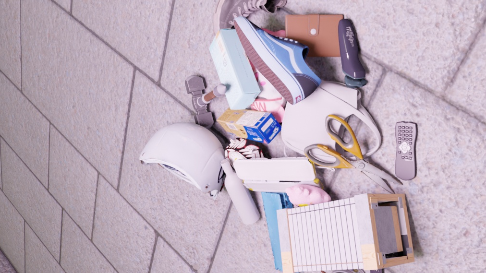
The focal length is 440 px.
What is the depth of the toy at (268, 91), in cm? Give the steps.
Opposite edges: (284, 30), (279, 123)
Actual size ≈ 22.0 cm
Apparent size = sqrt((284 - 279)^2 + (123 - 30)^2) = 93 px
Distance from the camera = focal length * actual size / apparent size = 440 * 22.0 / 93 = 104.1 cm
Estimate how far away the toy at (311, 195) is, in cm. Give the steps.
Opposite edges: (289, 200), (328, 194)
Actual size ≈ 9.2 cm
Apparent size = sqrt((328 - 289)^2 + (200 - 194)^2) = 39 px
Distance from the camera = focal length * actual size / apparent size = 440 * 9.2 / 39 = 103.8 cm
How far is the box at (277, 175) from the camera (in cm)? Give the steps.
Opposite edges: (237, 175), (316, 172)
Actual size ≈ 19.1 cm
Apparent size = sqrt((316 - 237)^2 + (175 - 172)^2) = 79 px
Distance from the camera = focal length * actual size / apparent size = 440 * 19.1 / 79 = 106.4 cm
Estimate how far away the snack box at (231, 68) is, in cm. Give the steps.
Opposite edges: (219, 30), (248, 107)
Actual size ≈ 19.2 cm
Apparent size = sqrt((248 - 219)^2 + (107 - 30)^2) = 82 px
Distance from the camera = focal length * actual size / apparent size = 440 * 19.2 / 82 = 103.0 cm
